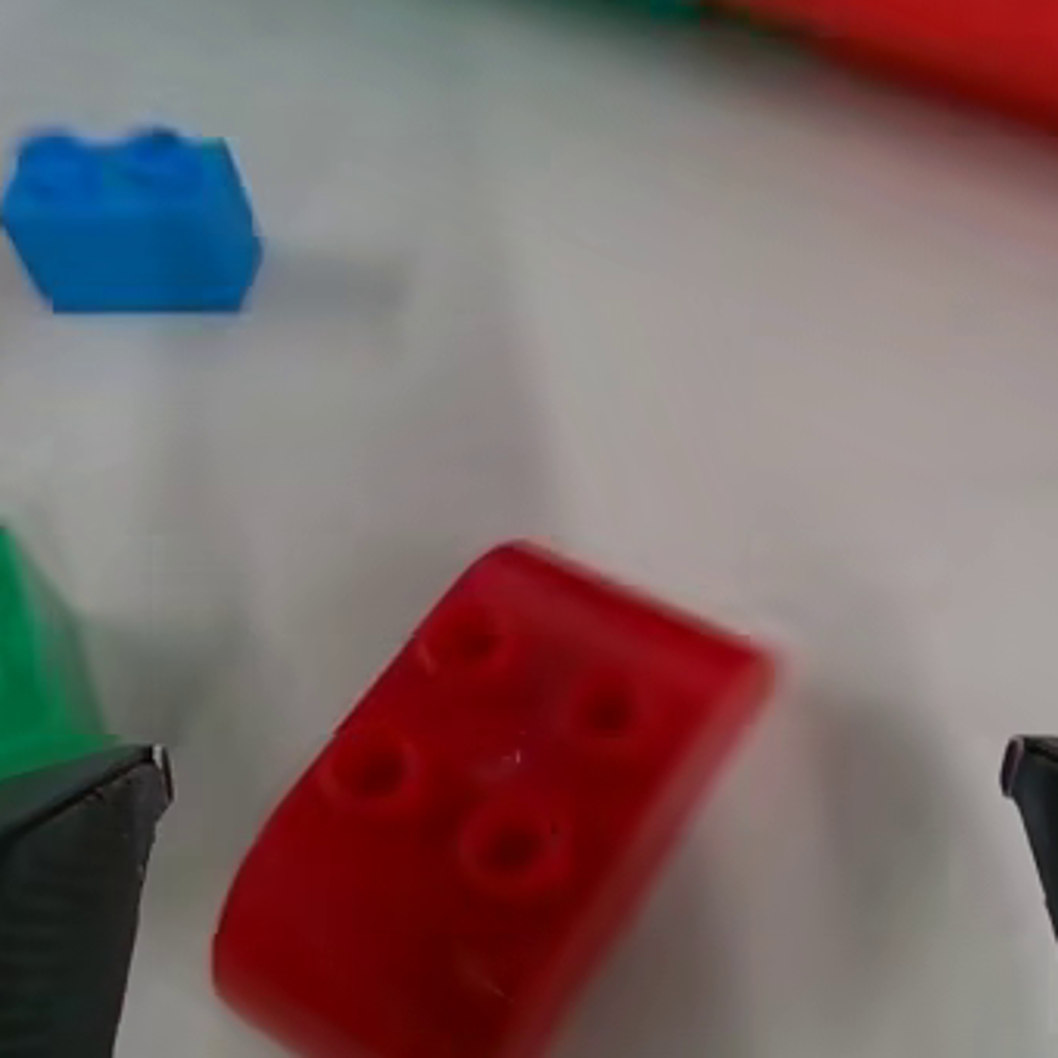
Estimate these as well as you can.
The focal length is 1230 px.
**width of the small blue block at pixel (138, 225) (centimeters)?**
2.4

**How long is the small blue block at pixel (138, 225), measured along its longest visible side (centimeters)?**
3.5

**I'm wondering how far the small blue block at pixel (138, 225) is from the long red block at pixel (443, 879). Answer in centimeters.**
11.7

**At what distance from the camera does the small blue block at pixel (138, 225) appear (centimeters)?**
17.6

